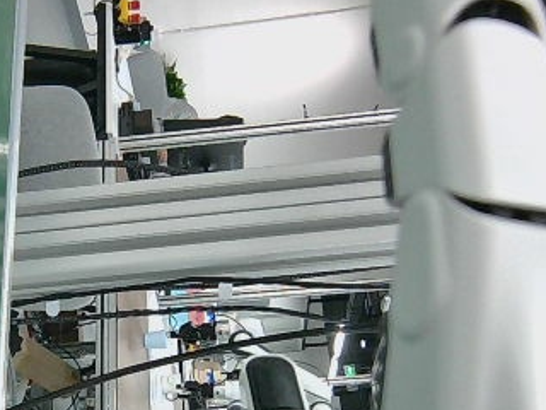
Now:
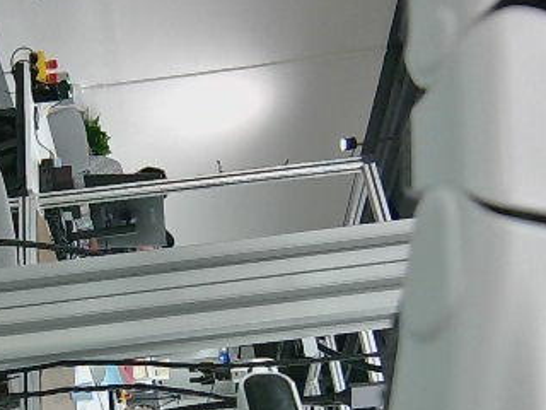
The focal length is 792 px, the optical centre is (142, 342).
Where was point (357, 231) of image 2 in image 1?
hidden
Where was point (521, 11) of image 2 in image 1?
moved
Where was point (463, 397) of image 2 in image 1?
on the gripper
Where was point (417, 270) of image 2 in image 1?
on the gripper
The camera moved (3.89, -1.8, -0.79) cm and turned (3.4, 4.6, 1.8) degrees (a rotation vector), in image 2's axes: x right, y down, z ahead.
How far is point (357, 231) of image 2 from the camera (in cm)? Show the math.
In image 1: hidden, so can't triangulate
Estimated depth ≈ 49.6 cm
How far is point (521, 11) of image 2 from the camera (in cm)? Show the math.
In image 1: it moved, so can't triangulate
Estimated depth ≈ 7.2 cm
